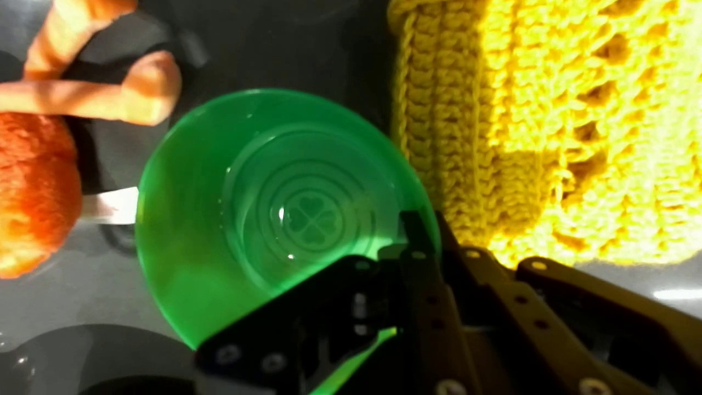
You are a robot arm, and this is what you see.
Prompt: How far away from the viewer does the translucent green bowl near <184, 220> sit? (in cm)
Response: 18.3 centimeters.

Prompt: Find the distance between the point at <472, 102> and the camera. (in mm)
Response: 155 millimeters.

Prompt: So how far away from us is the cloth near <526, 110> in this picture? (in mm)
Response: 154 millimeters.

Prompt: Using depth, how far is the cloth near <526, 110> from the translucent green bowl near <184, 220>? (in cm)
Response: 15.2 centimeters.

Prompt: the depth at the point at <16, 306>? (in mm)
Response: 242 millimeters.

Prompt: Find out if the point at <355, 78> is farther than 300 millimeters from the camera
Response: No.

